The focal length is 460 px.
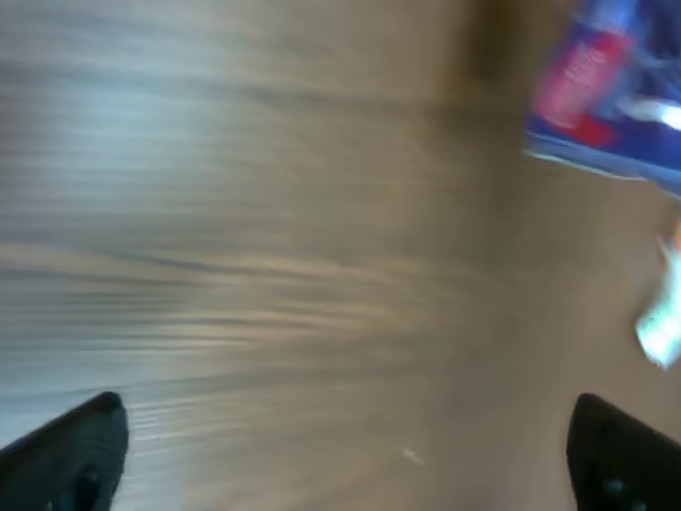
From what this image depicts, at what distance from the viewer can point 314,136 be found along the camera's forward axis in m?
0.266

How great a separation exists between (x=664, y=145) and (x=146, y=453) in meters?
0.302

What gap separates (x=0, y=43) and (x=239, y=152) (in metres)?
0.106

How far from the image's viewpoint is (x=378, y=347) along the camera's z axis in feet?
1.095

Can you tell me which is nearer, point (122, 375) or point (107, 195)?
point (107, 195)

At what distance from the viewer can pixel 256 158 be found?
0.818 feet

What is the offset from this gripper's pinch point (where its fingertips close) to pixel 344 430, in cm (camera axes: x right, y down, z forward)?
(0.4, 9.3, 23.9)

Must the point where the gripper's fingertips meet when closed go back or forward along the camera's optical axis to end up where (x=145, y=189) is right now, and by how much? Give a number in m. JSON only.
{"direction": "forward", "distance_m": 0.126}

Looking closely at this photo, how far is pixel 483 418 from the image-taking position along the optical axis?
17.11 inches

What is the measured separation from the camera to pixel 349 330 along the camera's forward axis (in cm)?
31.5

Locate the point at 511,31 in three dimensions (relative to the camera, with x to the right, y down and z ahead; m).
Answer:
(0.127, -0.166, 0.340)

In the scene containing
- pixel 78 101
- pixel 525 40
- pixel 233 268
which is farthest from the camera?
pixel 525 40

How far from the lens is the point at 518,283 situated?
0.418m

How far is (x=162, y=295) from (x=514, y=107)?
11.57 inches

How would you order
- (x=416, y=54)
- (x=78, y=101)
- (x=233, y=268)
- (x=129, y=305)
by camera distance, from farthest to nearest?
(x=416, y=54) → (x=233, y=268) → (x=129, y=305) → (x=78, y=101)

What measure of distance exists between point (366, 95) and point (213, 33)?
0.319 ft

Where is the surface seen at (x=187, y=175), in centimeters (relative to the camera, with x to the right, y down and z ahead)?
(-7.7, -4.0, 23.1)

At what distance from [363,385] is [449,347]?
8.7cm

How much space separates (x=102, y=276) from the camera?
0.718ft

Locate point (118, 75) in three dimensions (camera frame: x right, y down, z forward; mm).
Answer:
(-99, -80, 204)

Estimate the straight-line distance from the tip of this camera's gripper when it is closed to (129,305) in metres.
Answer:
0.170

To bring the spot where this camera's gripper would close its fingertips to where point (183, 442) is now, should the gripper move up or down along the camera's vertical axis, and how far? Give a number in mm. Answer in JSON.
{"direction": "down", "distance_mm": 73}

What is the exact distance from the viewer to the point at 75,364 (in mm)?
221

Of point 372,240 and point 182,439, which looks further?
point 372,240

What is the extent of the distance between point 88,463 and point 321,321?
0.221m

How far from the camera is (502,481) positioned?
0.486 m

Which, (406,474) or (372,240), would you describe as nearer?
(372,240)
